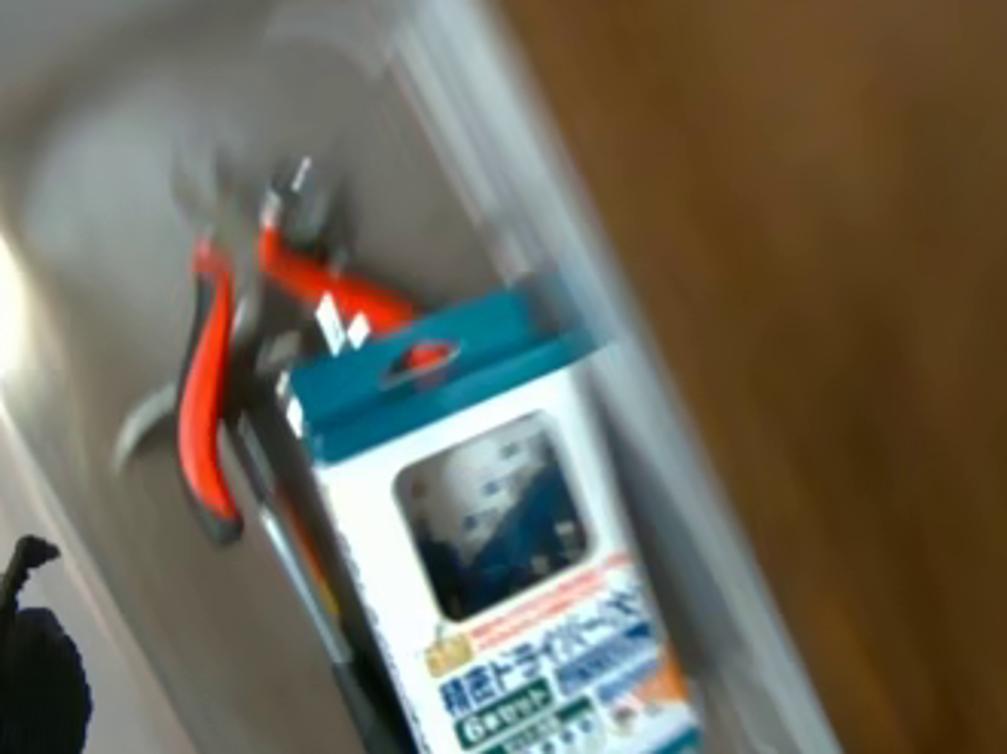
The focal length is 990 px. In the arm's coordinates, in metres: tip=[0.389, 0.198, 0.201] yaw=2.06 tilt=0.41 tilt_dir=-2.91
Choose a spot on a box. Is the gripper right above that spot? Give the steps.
Box: at (447, 422)
Where the gripper would land: (479, 435)
Gap right in the picture ≈ -0.008 m
Gap up in the picture ≈ 0.003 m
Picture right, in the arm's axes = (cos(yaw), sin(yaw)) = (cos(2.06), sin(2.06)) = (-0.470, 0.883)
Picture up, in the arm's axes = (-sin(yaw), cos(yaw)) = (-0.883, -0.470)
Move = gap right · picture right + gap up · picture up = -0.008 · (-0.470, 0.883) + 0.003 · (-0.883, -0.470) = (0.001, -0.008) m
Goal = tip + move = (0.389, 0.198) + (0.001, -0.008) = (0.390, 0.190) m
Distance to move = √(0.001² + (-0.008)²) = 0.008 m
Lined up (within 0.02 m)? 0.008 < 0.02, so yes
